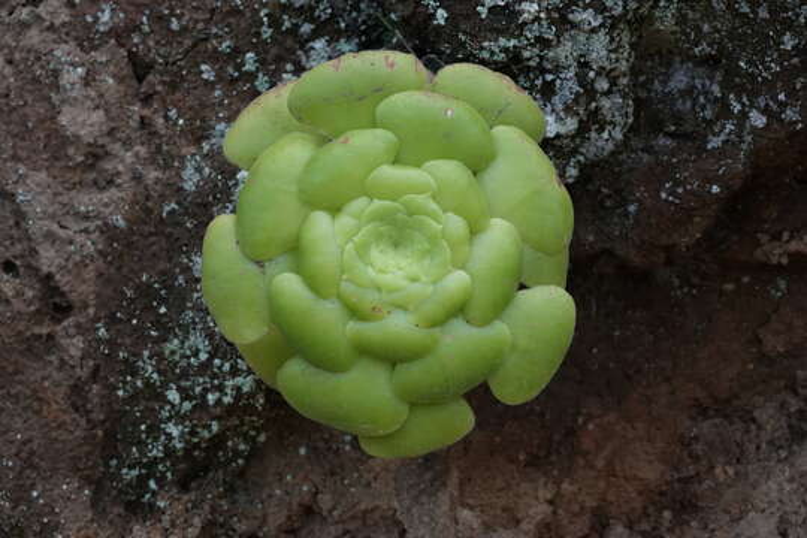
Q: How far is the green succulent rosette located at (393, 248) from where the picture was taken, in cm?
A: ~61.3 cm
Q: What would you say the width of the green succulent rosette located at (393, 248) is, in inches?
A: ~6.0 in
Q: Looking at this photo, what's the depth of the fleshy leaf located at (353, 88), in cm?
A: ~62.2 cm
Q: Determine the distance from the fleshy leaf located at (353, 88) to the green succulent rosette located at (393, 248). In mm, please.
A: ~64 mm
